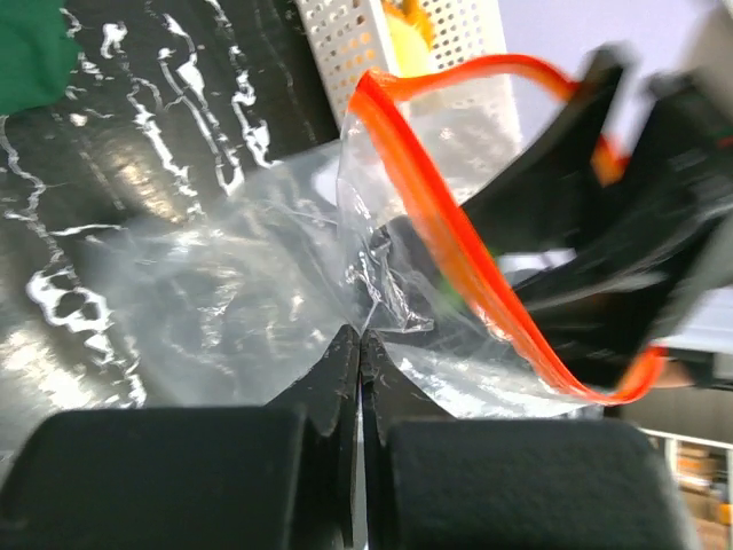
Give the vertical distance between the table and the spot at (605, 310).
It's 9.1 in up.

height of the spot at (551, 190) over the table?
Its height is 8.0 in.

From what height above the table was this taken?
The camera is at 10.4 in.

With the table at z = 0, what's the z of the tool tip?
The tips are 6.7 in up.

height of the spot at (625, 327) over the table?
Its height is 9.4 in.

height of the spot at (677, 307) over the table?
Its height is 10.0 in.

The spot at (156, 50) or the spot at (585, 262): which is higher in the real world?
The spot at (585, 262) is higher.

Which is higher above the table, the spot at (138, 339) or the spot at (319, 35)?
The spot at (319, 35) is higher.

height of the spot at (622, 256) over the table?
It's 9.5 in up.

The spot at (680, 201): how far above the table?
It's 10.1 in up.

